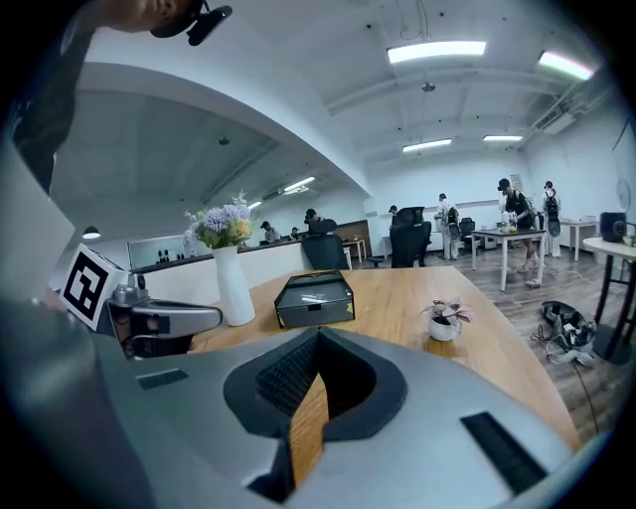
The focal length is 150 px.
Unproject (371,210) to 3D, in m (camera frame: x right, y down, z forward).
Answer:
(1.754, -1.456, 4.813)

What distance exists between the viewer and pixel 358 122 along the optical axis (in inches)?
108.08

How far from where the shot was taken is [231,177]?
396.7 centimetres

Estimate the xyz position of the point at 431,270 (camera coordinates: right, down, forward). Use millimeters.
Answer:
(538, 84, 618)

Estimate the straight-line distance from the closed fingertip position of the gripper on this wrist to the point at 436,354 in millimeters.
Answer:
265

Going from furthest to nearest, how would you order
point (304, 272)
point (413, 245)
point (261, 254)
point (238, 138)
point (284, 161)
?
point (284, 161) → point (238, 138) → point (413, 245) → point (304, 272) → point (261, 254)

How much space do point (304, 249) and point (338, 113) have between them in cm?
315.6

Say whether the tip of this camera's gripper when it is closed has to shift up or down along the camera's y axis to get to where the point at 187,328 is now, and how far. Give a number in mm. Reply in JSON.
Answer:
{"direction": "down", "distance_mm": 20}

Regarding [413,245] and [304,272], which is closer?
[304,272]

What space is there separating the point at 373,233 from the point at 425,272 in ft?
14.907

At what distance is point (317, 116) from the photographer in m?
1.961

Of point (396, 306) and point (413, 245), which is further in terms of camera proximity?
point (413, 245)

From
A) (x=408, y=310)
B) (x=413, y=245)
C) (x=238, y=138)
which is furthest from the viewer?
(x=238, y=138)

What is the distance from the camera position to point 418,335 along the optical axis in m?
0.257

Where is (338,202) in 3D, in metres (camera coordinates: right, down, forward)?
(0.707, -1.886, 5.351)

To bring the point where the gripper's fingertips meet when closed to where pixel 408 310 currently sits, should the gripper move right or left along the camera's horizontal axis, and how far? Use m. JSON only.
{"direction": "right", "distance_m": 0.250}

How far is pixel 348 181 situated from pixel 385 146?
6.306ft

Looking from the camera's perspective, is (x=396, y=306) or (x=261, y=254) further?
(x=261, y=254)

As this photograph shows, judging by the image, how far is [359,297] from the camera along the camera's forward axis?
0.501 metres

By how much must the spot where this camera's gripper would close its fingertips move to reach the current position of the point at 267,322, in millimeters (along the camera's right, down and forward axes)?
(-146, 154, 306)

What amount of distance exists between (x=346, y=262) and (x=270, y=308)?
1.086 m

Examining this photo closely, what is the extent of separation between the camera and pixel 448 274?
1.706 feet

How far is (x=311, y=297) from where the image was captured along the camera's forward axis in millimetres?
412

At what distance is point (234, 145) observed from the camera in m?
2.744

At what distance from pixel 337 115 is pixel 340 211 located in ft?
10.476

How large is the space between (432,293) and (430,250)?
4733 mm

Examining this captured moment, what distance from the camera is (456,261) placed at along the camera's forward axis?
283.7 centimetres
